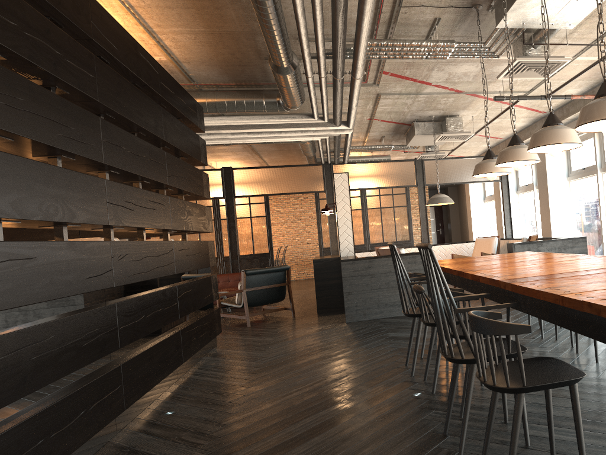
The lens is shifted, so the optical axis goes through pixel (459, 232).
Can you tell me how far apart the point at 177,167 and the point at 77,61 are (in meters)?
1.81

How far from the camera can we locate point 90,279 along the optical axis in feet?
9.11

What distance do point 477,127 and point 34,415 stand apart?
27.9 feet

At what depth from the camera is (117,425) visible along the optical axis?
3.07 metres

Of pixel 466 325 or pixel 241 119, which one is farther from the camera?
pixel 241 119

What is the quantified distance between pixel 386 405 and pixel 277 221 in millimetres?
12637

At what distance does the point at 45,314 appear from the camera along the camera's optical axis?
2.42m

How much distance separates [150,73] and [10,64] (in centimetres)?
174

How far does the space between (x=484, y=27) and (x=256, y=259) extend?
8.20 m

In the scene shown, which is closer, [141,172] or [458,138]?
[141,172]

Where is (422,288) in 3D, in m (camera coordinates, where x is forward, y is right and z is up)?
(3.31, -0.25, -0.38)

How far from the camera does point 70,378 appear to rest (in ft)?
8.52

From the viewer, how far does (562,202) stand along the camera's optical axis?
9.57m

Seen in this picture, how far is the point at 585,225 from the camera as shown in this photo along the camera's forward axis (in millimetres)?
9201

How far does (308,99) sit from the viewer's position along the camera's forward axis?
22.8ft

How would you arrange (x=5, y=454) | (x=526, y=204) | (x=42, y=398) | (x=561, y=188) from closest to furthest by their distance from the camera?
(x=5, y=454) < (x=42, y=398) < (x=561, y=188) < (x=526, y=204)

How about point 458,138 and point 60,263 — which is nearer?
point 60,263

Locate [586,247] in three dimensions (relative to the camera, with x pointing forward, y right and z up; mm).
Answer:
(7268, 1885, -228)

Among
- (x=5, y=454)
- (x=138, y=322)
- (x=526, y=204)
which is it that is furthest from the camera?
(x=526, y=204)

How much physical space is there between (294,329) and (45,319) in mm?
3915

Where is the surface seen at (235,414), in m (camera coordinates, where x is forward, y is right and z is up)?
(3.23, -1.47, -1.19)

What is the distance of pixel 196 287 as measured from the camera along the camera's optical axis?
4.82 metres

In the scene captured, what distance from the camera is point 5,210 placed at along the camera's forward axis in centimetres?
210
